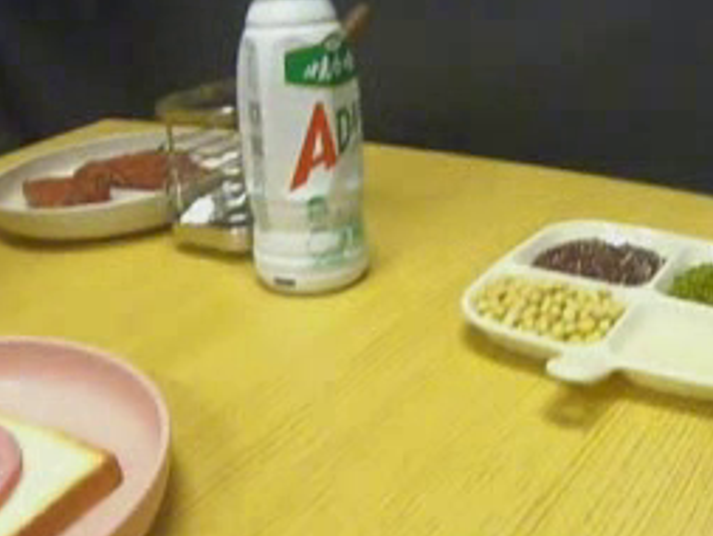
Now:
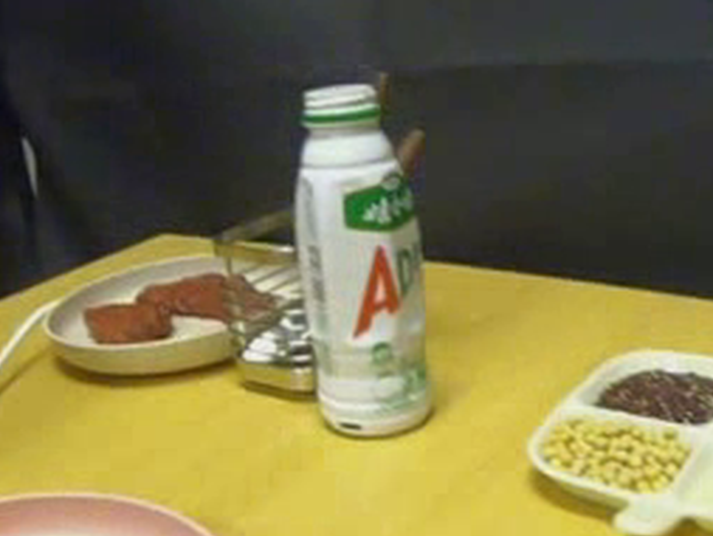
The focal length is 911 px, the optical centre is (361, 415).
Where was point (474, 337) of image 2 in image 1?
[413, 211]
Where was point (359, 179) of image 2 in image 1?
[301, 37]
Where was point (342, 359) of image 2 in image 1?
[278, 214]
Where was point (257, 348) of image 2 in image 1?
[195, 211]
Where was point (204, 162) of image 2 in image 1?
[149, 51]
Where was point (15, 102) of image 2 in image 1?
out of view
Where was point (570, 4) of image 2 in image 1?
out of view
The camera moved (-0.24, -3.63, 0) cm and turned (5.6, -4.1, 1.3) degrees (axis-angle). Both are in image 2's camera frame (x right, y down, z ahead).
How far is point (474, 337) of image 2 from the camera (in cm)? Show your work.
Match in image 1: (413, 211)
Lens distortion: too large to triangulate
Depth ≈ 60.0 cm
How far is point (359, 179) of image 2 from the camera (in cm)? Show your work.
Match in image 1: (301, 37)
Lens distortion: too large to triangulate
Depth ≈ 42.8 cm
